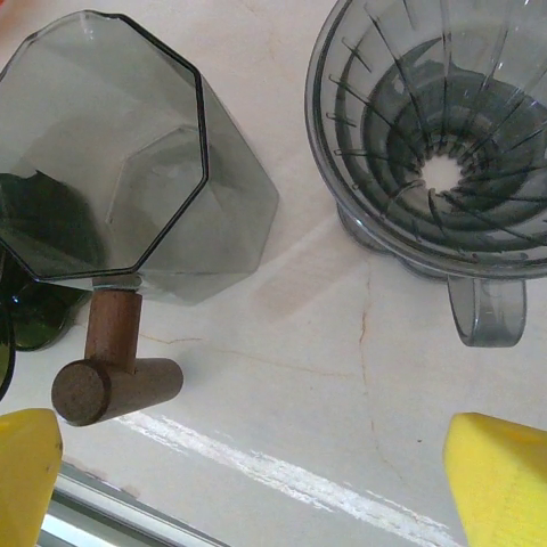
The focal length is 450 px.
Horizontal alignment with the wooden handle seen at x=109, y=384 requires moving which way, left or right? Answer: Left, no doubt.
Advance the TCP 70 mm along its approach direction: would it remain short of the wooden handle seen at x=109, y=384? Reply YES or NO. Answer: NO
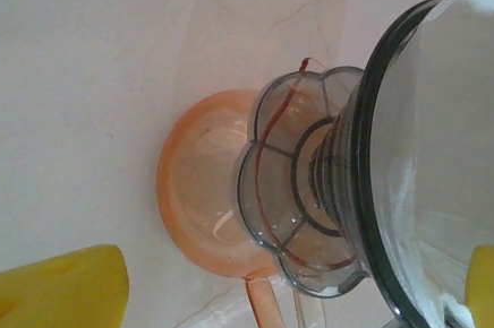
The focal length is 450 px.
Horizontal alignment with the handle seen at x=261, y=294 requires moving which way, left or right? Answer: Left, no doubt.
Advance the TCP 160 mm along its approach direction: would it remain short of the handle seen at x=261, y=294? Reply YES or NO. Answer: NO
